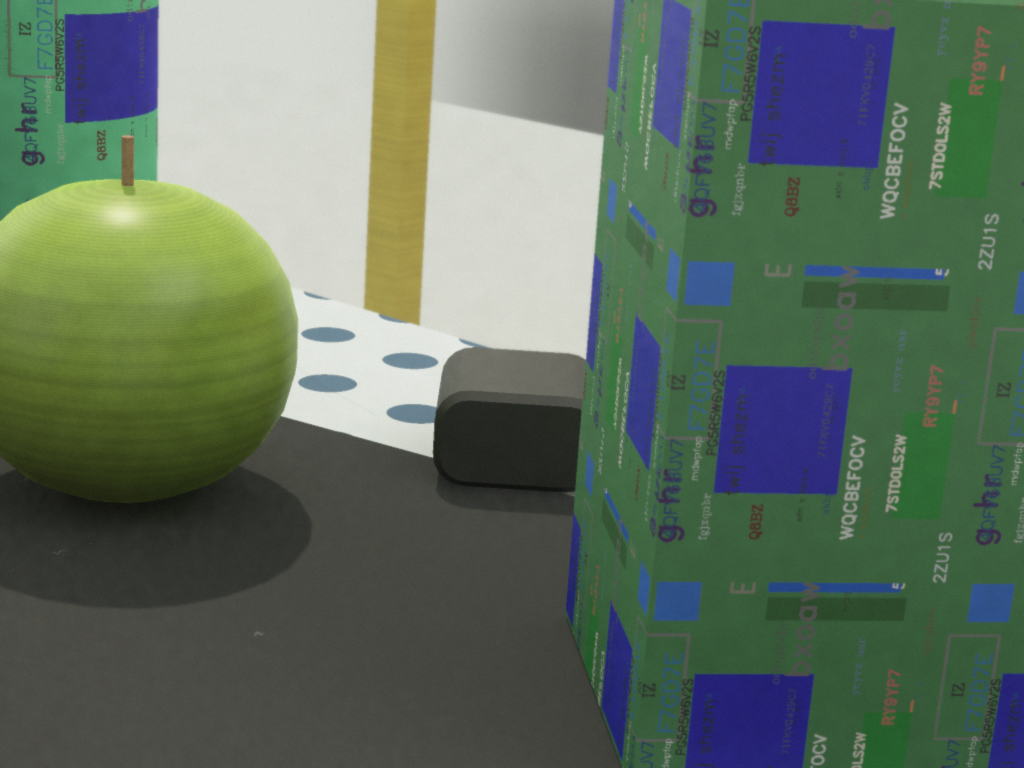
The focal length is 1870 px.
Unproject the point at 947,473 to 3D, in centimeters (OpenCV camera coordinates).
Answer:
(6.7, 1.4, 28.7)

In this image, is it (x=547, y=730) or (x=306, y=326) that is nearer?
(x=547, y=730)

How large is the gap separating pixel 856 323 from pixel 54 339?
16.6 centimetres

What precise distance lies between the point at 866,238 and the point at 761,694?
74mm

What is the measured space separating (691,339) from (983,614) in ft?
0.222

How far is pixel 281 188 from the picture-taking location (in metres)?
4.730

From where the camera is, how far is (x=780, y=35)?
0.861ft

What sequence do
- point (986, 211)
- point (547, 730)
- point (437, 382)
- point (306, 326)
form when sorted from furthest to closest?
point (306, 326) > point (437, 382) > point (547, 730) > point (986, 211)

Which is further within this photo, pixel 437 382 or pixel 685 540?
pixel 437 382

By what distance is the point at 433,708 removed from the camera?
32.2cm

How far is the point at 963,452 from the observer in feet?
0.939

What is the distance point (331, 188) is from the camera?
4769mm

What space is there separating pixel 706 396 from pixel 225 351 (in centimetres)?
13.0

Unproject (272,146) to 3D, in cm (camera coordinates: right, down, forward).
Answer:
(-67.3, -66.7, 525.4)

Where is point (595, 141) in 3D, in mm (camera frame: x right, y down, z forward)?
(253, -734, 5661)

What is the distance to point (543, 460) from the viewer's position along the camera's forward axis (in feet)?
1.382

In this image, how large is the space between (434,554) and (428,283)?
355.2 centimetres

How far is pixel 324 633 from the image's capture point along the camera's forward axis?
34.7 centimetres

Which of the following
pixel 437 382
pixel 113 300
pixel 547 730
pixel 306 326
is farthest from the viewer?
pixel 306 326

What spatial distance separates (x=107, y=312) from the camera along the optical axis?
366mm

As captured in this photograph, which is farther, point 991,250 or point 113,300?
point 113,300

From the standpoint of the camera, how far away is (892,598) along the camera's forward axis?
0.960 ft

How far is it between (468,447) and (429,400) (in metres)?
0.066
